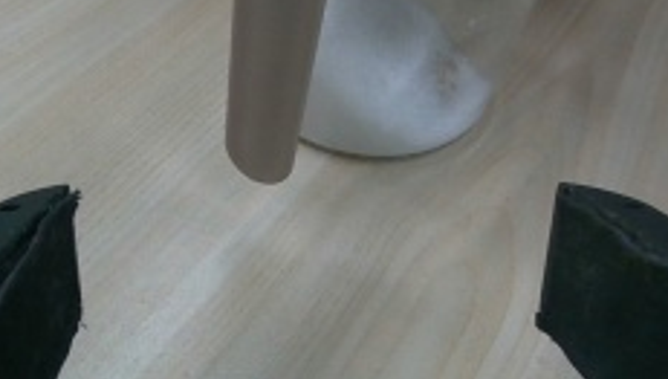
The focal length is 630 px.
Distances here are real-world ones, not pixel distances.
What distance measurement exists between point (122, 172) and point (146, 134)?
15 mm

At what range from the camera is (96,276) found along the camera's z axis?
5.91 inches

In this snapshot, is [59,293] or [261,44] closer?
[59,293]

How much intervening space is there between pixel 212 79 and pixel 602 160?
12.2 cm

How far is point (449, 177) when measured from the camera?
18.5cm

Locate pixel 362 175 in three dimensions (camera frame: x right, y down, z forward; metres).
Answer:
(0.008, -0.004, 0.181)

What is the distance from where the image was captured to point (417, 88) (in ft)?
0.561

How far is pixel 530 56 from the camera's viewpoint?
224mm

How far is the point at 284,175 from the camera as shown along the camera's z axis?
0.143 m

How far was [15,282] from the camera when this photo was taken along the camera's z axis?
0.236ft

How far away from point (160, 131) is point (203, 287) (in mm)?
53

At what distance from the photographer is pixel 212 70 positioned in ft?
0.652

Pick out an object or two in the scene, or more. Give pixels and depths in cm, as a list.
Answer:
- jar [432, 30]: 15.7 cm

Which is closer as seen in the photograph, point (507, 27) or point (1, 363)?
point (1, 363)

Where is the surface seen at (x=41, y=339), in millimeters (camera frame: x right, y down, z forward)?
(-39, 20, 80)

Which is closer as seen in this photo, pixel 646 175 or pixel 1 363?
pixel 1 363

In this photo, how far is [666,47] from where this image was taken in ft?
0.779

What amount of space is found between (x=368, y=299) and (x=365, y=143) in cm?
4.6
